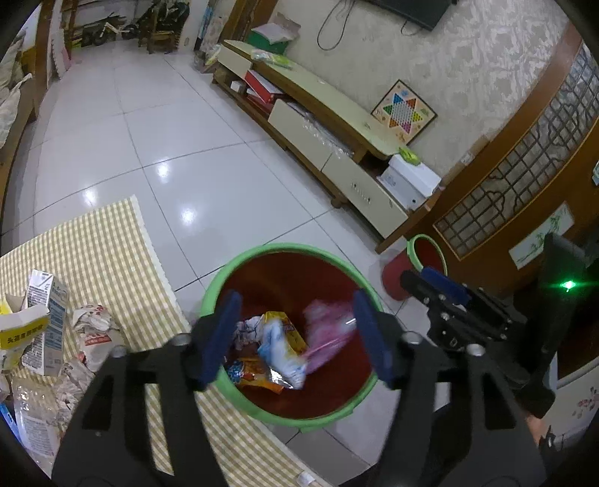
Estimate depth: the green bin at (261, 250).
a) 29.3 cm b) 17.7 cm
a)
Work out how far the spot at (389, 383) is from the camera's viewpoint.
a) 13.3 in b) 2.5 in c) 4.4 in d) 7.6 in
b)
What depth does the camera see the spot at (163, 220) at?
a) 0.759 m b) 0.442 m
a)
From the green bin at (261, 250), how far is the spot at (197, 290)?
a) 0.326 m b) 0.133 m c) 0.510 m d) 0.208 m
c)
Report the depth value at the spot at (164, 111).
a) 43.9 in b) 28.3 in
a)
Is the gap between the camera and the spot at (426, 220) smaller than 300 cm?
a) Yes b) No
a)
